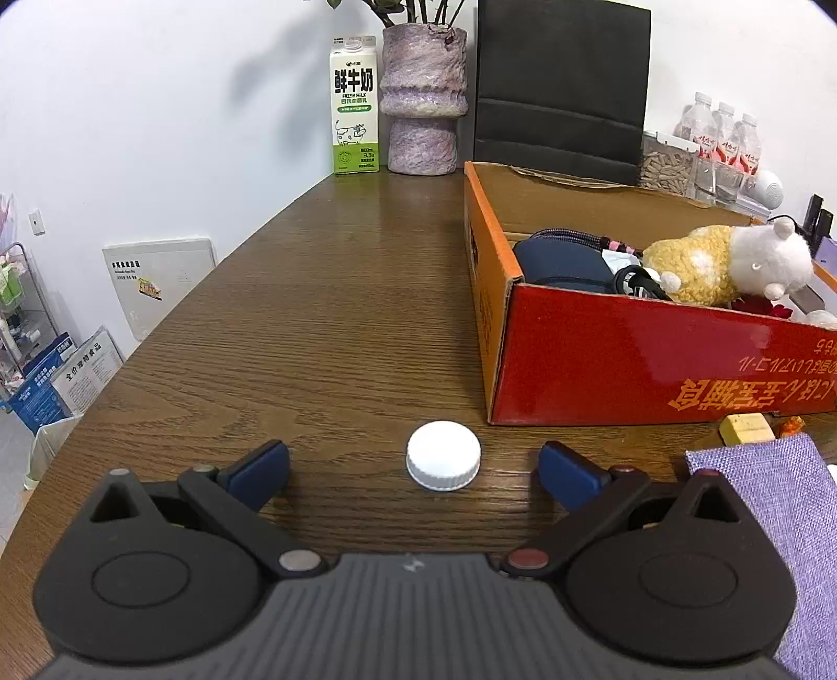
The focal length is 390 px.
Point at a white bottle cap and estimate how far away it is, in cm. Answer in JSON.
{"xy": [443, 452], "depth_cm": 15.0}
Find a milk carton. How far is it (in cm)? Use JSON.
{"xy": [353, 57], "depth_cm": 46.4}
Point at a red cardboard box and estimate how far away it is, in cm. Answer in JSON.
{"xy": [565, 357], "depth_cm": 14.1}
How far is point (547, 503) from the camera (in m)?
0.141
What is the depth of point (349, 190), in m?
0.491
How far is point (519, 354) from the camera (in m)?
0.142
